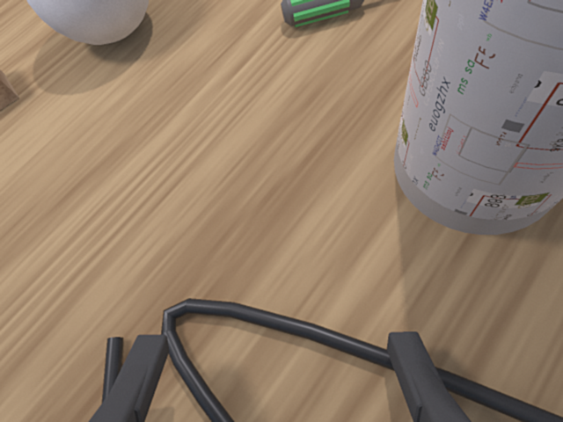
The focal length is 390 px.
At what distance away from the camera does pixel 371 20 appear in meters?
0.220

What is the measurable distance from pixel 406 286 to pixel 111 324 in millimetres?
123

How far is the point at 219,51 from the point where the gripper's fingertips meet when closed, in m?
0.170

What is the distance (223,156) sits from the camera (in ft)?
0.640

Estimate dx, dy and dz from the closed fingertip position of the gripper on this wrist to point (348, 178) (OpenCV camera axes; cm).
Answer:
(3.2, -6.0, 4.5)

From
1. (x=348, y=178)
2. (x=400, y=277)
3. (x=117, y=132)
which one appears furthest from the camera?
(x=117, y=132)

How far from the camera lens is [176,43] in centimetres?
23.6

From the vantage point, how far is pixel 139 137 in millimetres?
209

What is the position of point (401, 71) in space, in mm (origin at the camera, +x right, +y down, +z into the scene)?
(61, -71, 201)

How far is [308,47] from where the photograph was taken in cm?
21.9

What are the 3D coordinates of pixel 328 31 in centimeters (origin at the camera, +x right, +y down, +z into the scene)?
(2.6, -10.1, 22.1)

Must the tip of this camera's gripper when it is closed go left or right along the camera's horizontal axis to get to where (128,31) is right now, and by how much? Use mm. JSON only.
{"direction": "left", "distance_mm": 88}

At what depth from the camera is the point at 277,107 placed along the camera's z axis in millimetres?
203

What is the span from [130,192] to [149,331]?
7.0cm

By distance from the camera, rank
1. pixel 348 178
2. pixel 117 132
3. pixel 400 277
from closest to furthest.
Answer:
pixel 400 277
pixel 348 178
pixel 117 132

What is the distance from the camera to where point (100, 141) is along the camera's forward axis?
0.211 metres

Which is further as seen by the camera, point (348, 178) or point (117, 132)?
point (117, 132)

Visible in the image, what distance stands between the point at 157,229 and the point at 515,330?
152mm

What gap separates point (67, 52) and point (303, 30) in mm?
149

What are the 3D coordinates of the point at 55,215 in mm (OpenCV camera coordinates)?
(-112, 2, 195)

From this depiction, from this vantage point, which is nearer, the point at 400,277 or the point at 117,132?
the point at 400,277

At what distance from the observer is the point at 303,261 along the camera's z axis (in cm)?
16.6

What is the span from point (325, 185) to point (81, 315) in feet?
0.397

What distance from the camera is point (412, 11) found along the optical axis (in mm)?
218

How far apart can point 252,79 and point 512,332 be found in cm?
16.9

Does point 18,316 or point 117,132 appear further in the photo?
point 117,132
